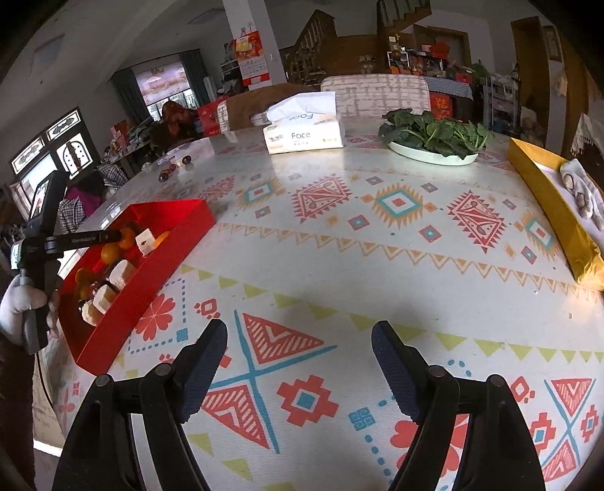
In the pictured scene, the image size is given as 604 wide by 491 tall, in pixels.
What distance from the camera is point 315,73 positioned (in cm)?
279.5

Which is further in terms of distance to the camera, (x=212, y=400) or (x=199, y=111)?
(x=199, y=111)

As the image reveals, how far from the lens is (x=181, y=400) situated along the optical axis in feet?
0.197

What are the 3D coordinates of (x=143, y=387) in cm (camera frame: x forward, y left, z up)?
(5.6, 5.2, -4.3)

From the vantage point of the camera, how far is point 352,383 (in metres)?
0.121

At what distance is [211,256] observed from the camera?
23.2cm

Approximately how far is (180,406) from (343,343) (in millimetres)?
107

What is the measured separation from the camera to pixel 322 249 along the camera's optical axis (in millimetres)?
205

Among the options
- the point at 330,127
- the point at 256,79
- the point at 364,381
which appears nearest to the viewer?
the point at 364,381

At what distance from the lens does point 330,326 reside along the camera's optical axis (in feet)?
0.496

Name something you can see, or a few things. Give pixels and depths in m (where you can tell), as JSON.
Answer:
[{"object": "tissue pack", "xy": [304, 134], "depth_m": 0.361}, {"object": "yellow box", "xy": [547, 212]}]

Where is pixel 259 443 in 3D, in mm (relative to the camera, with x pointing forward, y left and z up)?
(103, 23, -107)

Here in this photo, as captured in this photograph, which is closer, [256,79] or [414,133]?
[414,133]

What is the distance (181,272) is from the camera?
226 mm

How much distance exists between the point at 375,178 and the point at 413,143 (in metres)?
0.103

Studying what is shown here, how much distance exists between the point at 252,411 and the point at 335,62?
4155 mm

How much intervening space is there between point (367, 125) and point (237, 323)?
0.508 metres

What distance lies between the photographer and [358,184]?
270mm
